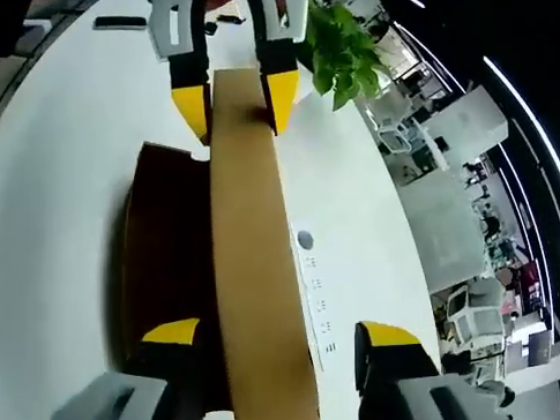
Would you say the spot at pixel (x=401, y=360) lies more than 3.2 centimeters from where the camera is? Yes.
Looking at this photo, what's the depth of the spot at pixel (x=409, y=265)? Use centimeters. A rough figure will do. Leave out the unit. 70
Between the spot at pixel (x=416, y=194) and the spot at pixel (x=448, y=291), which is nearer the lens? spot at pixel (x=416, y=194)
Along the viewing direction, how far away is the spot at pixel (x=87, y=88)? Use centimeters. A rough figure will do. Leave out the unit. 30
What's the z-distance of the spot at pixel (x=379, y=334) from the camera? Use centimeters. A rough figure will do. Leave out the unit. 9
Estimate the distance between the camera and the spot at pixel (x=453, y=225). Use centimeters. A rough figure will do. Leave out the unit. 77
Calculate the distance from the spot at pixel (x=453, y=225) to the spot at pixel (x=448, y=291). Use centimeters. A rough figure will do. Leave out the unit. 188
